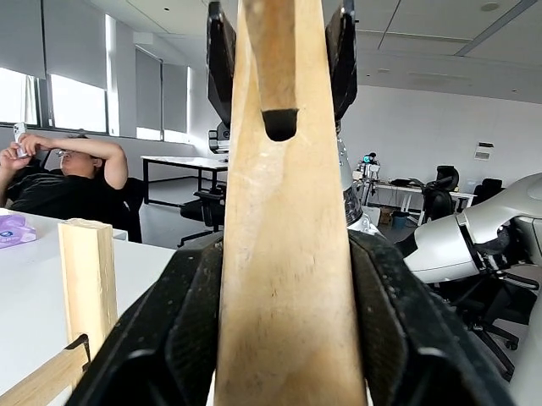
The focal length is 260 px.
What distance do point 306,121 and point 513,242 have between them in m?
0.303

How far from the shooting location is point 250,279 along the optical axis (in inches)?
2.77

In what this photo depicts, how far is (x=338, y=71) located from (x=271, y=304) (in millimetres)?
86

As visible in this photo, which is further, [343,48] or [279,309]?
[343,48]

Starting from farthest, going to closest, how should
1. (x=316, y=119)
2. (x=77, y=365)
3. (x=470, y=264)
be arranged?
1. (x=470, y=264)
2. (x=77, y=365)
3. (x=316, y=119)

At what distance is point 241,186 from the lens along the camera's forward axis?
3.07 inches

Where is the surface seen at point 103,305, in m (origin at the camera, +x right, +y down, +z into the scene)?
(-0.156, 0.076, 0.228)

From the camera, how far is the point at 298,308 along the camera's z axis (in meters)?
0.067

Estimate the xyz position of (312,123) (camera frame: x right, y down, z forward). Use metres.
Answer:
(0.010, -0.031, 0.082)

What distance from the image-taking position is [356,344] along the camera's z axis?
0.218 ft

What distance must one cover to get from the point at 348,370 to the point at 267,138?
69 millimetres

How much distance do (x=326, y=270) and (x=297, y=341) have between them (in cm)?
2.0

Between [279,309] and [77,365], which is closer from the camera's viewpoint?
[279,309]

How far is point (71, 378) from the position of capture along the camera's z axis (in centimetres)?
20.7

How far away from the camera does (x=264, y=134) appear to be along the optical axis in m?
0.081

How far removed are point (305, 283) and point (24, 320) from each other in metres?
0.546

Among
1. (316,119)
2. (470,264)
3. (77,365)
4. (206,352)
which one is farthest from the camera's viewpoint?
(470,264)

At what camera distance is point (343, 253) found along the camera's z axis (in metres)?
0.072

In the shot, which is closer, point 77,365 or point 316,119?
point 316,119

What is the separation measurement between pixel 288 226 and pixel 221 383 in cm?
4.4

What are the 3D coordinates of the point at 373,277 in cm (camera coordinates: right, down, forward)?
(2.2, 1.4, 6.1)

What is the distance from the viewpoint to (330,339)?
0.066 meters

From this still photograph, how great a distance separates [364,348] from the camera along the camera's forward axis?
66mm
